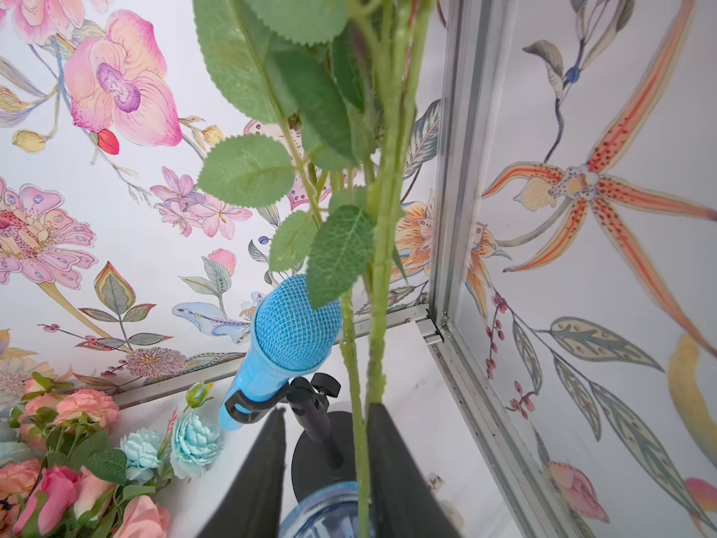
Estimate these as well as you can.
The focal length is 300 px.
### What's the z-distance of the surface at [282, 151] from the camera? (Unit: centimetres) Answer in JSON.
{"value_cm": 10.9}

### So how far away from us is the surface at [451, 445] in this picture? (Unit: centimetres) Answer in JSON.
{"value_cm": 37.3}

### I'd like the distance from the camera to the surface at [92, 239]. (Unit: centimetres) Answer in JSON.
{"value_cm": 29.6}

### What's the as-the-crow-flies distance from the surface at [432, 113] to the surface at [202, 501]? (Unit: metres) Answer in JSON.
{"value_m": 0.490}

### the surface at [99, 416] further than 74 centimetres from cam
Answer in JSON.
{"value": false}

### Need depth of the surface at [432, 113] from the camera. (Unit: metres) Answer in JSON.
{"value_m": 0.329}

